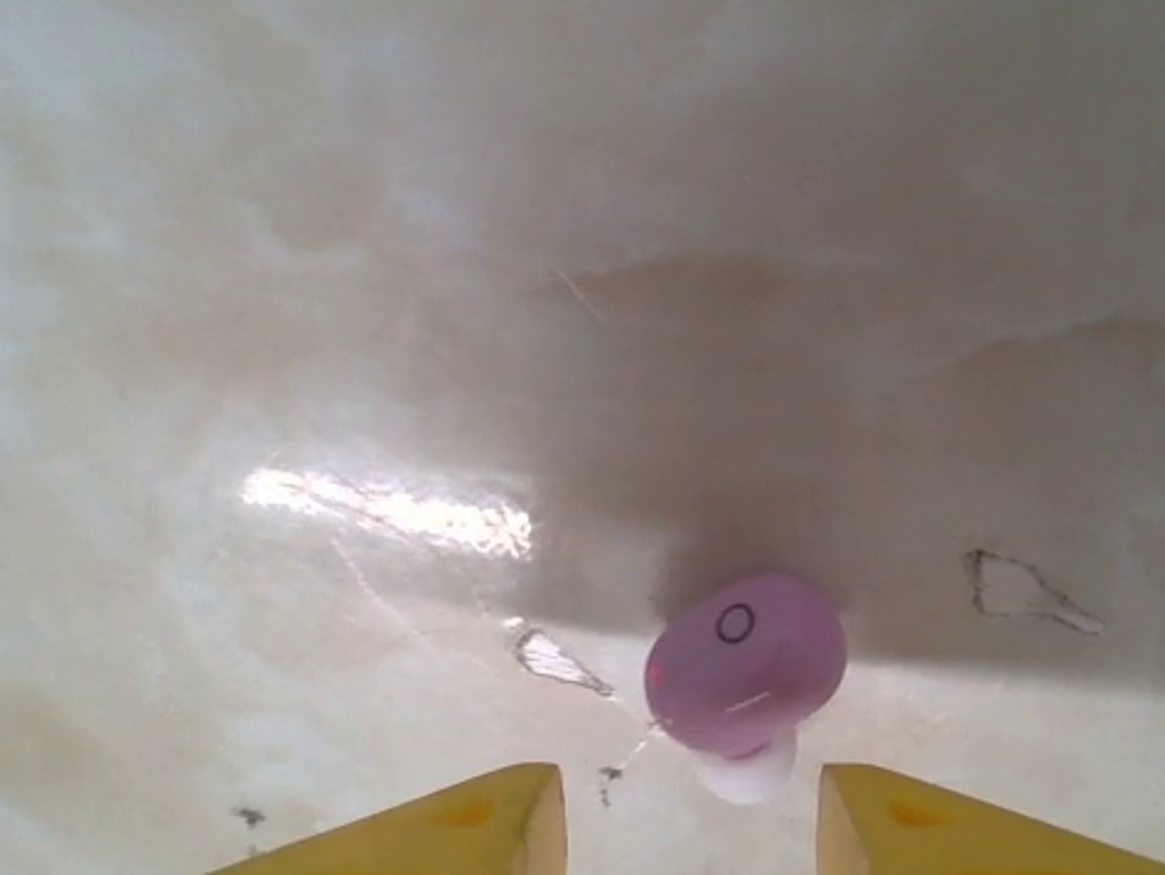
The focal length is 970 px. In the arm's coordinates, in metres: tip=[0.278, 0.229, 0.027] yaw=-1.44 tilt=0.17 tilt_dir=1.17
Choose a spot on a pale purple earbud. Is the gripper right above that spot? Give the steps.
Pale purple earbud: pixel (743, 667)
Going straight down, the gripper lands at: (704, 753)
Offset right in the picture: about 0.004 m
Offset up in the picture: about 0.011 m
Picture right, in the arm's axes = (cos(yaw), sin(yaw)) = (cos(-1.44), sin(-1.44)) = (0.130, -0.991)
Picture up, in the arm's axes = (-sin(yaw), cos(yaw)) = (0.991, 0.130)
Move = offset right * picture right + offset up * picture up = 0.004 * (0.130, -0.991) + 0.011 * (0.991, 0.130) = (0.011, -0.003) m
Goal = tip + move = (0.278, 0.229) + (0.011, -0.003) = (0.289, 0.226) m
Length of the move = sqrt(0.011^2 + (-0.003)^2) = 0.011 m
Lined up (within 0.02 m)? 0.011 < 0.02, so yes
